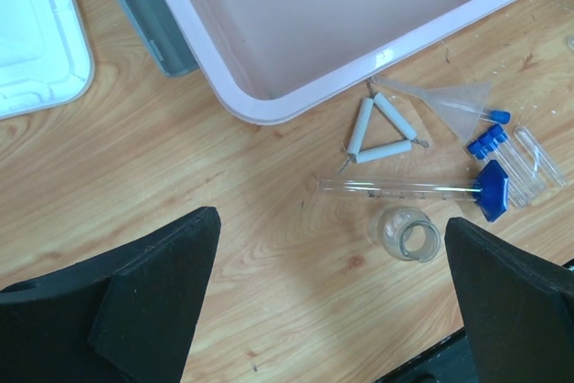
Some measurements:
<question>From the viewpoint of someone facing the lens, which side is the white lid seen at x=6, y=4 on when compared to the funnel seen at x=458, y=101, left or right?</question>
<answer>Right.</answer>
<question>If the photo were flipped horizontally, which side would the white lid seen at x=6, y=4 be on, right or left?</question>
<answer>Right.</answer>
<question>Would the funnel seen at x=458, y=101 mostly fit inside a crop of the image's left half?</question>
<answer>No.</answer>
